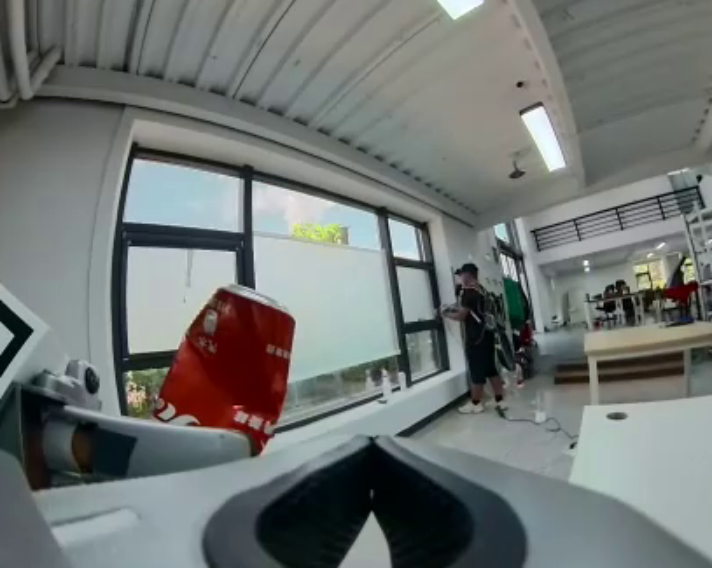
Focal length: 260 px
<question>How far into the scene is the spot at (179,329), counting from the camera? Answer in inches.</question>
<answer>62.0 in</answer>
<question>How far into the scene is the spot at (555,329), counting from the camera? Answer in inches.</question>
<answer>162.8 in</answer>
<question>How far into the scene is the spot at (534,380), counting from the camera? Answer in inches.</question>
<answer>124.9 in</answer>
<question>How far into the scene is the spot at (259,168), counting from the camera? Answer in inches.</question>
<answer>85.1 in</answer>
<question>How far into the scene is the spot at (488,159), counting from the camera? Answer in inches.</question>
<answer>109.4 in</answer>
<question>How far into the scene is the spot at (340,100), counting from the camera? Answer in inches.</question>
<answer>74.6 in</answer>
